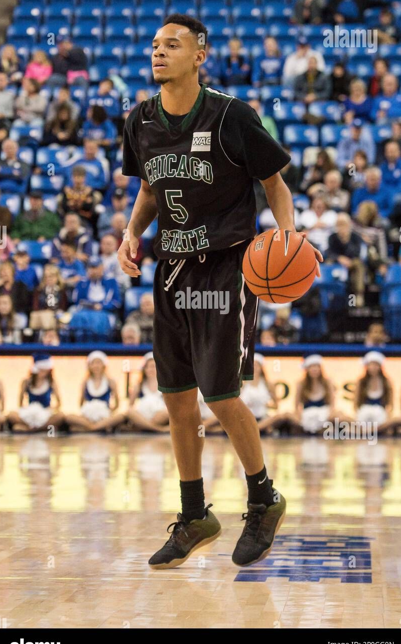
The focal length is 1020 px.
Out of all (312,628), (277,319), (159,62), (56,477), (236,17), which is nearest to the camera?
(312,628)

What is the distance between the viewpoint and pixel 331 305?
10537 millimetres

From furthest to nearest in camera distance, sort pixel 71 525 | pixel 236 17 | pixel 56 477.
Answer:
pixel 236 17 → pixel 56 477 → pixel 71 525

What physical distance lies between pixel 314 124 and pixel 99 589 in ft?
33.4

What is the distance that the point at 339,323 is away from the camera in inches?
414

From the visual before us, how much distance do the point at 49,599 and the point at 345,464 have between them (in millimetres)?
4610

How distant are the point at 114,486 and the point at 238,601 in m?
3.11

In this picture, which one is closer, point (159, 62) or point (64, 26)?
point (159, 62)

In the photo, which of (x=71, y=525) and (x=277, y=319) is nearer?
(x=71, y=525)

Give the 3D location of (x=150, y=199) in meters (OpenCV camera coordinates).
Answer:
(-0.23, -0.56, 4.65)

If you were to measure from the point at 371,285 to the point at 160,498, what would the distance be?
208 inches

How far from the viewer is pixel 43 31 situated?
617 inches

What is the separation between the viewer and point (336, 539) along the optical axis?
5.06m

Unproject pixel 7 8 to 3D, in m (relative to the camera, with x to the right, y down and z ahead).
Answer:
(-3.27, -5.31, 17.33)

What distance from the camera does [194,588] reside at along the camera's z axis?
4.01 metres

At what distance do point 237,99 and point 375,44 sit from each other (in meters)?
10.9

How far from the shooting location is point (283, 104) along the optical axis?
1365 centimetres

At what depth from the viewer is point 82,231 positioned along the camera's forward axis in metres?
11.7

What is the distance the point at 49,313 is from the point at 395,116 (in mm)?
5348

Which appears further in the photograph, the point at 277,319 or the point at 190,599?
the point at 277,319

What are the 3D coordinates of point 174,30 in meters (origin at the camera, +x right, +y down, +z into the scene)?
(-0.11, -1.20, 4.21)

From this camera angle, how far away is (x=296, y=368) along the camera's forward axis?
403 inches

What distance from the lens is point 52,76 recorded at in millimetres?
14394
